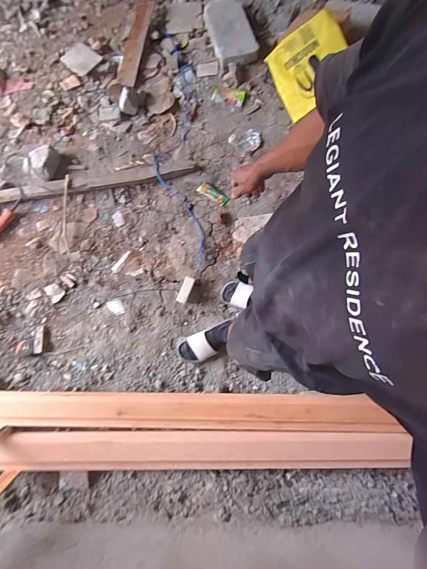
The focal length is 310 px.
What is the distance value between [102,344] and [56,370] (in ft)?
0.654

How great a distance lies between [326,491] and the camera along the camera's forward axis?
1.219 metres

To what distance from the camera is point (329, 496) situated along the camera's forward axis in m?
1.214

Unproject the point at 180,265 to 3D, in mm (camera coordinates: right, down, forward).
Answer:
(-148, -92, 1333)

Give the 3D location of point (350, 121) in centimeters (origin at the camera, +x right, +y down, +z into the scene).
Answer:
(11.2, -13.5, 24.5)

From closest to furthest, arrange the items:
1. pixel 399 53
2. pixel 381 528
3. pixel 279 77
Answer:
1. pixel 399 53
2. pixel 381 528
3. pixel 279 77

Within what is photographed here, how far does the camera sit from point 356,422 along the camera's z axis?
46.66 inches

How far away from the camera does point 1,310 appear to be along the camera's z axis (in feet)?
4.211

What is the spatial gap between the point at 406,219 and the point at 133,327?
1213 mm

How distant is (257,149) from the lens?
1.419 m

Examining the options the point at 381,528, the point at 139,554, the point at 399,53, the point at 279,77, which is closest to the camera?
the point at 399,53

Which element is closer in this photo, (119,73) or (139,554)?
(139,554)

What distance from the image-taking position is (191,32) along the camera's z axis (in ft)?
4.901

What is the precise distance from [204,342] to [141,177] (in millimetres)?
784

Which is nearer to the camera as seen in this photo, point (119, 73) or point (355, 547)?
point (355, 547)

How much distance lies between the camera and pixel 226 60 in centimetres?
146.4

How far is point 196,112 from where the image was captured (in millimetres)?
1455

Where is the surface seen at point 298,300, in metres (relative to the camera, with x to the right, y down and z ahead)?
(0.099, 0.016, 0.374)

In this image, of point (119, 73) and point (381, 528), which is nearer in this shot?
point (381, 528)

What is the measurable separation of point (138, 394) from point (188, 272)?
50.8 cm

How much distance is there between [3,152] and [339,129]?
1.657m

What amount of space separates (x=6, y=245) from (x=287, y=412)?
1356 mm

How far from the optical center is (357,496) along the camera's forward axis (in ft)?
4.018
